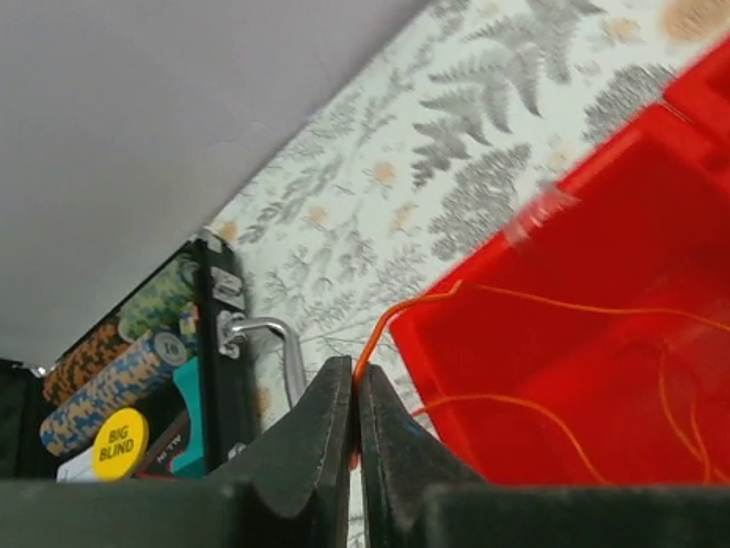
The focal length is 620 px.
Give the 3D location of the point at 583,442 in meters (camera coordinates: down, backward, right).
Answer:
(0.067, -0.242, 0.087)

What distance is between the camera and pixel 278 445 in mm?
90

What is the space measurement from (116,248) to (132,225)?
0.089 ft

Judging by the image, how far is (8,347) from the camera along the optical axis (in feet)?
1.78

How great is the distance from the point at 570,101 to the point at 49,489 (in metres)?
0.33

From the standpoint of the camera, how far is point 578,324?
24.7 centimetres

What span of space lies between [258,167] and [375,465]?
1.449 ft

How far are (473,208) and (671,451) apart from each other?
16.3cm

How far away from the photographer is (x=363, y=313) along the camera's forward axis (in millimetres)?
357

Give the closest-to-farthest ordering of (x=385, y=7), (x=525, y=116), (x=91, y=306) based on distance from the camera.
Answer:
(x=525, y=116) → (x=385, y=7) → (x=91, y=306)

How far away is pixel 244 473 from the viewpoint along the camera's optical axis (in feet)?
0.26

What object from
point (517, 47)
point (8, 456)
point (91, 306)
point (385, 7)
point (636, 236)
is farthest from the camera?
point (91, 306)

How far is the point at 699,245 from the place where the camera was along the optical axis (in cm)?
23.3

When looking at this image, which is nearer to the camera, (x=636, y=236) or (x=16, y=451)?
(x=636, y=236)

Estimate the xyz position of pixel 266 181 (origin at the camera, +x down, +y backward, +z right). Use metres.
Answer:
(-0.073, -0.489, -0.078)

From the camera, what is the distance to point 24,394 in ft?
1.67

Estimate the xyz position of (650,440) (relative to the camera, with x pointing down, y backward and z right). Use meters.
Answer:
(0.062, -0.226, 0.107)

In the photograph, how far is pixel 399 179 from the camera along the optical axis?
0.39 m

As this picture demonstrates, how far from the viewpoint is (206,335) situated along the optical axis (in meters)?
0.38

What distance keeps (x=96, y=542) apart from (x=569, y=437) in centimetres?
24.1

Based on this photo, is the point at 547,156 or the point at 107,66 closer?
the point at 547,156

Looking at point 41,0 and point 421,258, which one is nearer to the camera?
point 421,258

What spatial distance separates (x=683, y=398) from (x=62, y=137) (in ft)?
1.36
